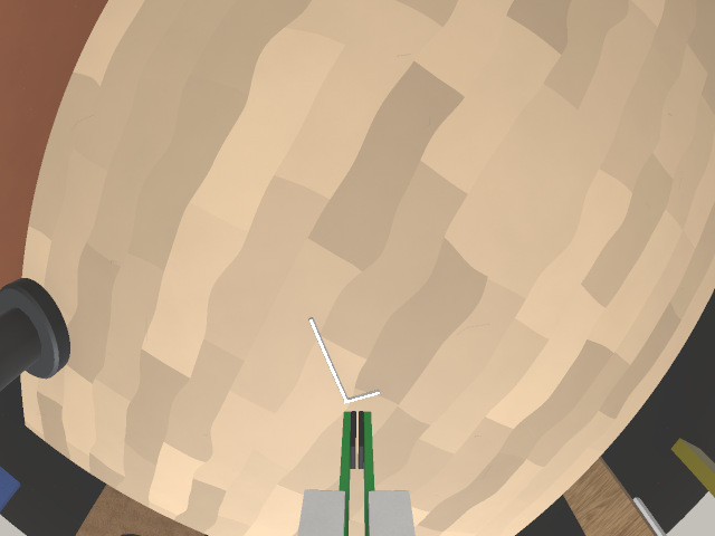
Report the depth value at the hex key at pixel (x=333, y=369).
0.23 m, roughly.

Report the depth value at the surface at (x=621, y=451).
1.40 m, roughly.

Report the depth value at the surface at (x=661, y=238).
0.22 m, roughly.

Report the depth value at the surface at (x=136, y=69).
0.17 m, roughly.

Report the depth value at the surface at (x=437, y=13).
0.17 m, roughly.

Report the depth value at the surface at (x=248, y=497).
0.28 m, roughly.

